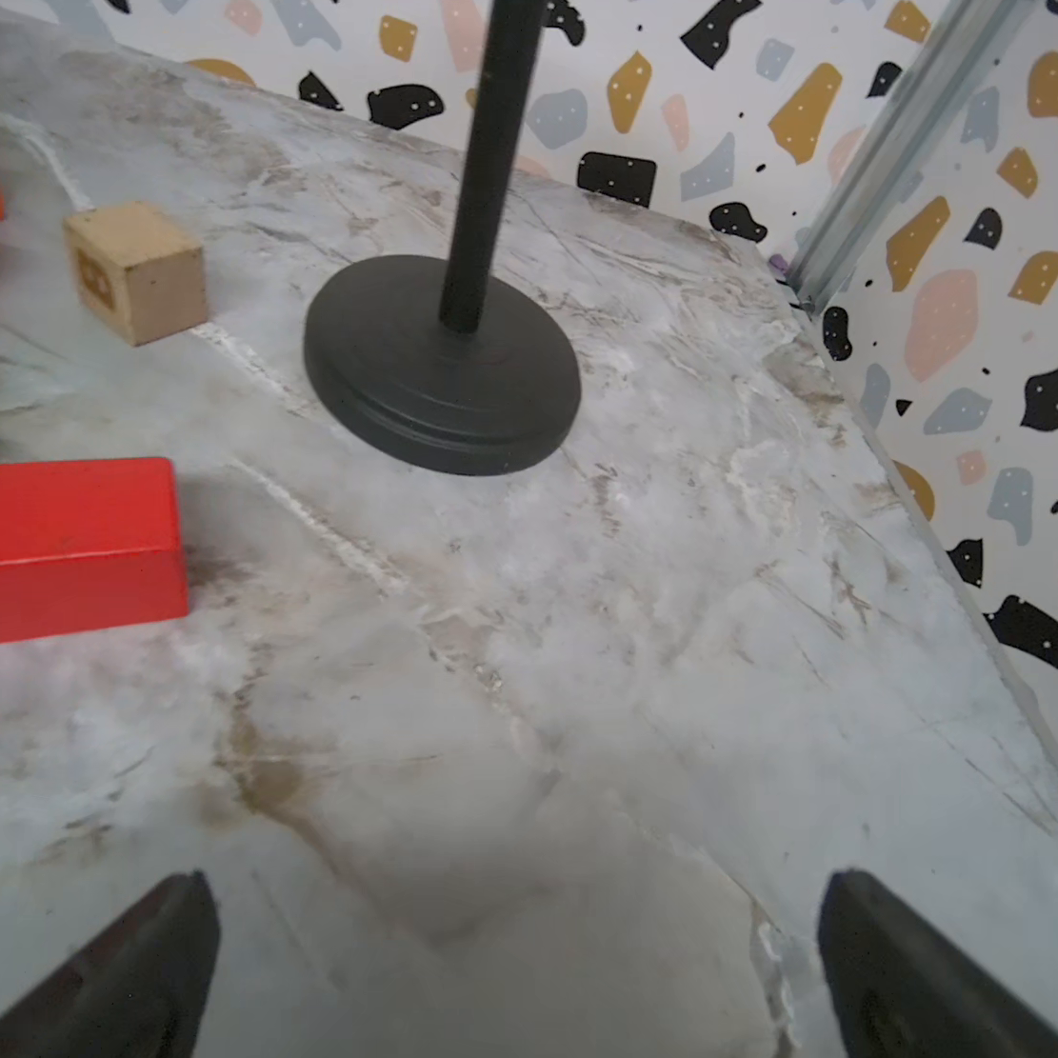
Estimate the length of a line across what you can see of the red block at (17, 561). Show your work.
Real span ≈ 3.8 cm
Edges: (9, 465), (24, 638)
Span in the image = √((24 − 9)² + (638 − 465)²) = 174 px
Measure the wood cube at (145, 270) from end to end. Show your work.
Real span ≈ 4.3 cm
Edges: (77, 286), (202, 257)
Span in the image = √((202 − 77)² + (286 − 257)²) = 128 px
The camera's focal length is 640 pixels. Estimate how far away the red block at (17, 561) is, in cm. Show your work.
Distance = focal length × real span / span in the image = 640 × 3.8 / 174 = 14.0 cm
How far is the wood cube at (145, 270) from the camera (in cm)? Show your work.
Distance = focal length × real span / span in the image = 640 × 4.3 / 128 = 21.5 cm
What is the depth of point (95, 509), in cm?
14.8
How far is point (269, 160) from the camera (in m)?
0.32
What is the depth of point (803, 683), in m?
0.22
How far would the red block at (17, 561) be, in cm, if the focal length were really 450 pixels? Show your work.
Distance = focal length × real span / span in the image = 450 × 3.8 / 174 = 9.8 cm
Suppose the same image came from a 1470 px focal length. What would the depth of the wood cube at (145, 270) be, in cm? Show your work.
Distance = focal length × real span / span in the image = 1470 × 4.3 / 128 = 49.4 cm
